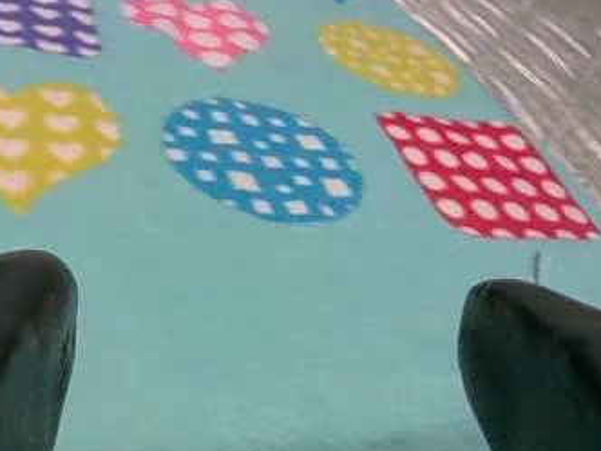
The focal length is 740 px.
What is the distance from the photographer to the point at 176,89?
50.6 centimetres

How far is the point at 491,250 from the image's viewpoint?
1.570ft

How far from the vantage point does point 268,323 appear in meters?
0.353

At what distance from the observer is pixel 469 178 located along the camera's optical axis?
548 millimetres

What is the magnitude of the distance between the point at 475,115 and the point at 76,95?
1.117 ft

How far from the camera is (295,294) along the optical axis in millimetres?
378

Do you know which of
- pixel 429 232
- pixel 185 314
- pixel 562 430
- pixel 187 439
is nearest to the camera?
pixel 562 430

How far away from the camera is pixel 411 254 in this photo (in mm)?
445

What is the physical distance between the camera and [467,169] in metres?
0.558

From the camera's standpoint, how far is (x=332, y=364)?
34.5 cm

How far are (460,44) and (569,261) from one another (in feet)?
1.189

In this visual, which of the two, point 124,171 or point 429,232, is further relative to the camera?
point 429,232

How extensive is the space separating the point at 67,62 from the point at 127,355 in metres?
0.255

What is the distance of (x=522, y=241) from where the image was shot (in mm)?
503

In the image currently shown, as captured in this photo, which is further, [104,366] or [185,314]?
[185,314]

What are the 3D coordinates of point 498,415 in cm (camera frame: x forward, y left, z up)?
(9.4, -2.5, -2.4)

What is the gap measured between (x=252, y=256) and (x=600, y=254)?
264 mm

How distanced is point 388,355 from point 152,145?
0.189 m

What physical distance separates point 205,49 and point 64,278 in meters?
0.499

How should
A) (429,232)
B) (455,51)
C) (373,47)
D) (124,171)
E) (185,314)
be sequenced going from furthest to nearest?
1. (455,51)
2. (373,47)
3. (429,232)
4. (124,171)
5. (185,314)

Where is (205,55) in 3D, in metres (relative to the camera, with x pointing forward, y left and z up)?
(0.564, 0.073, 0.130)

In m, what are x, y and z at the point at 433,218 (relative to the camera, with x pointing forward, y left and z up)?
(0.487, -0.085, 0.004)

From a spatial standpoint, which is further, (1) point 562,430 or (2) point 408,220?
(2) point 408,220
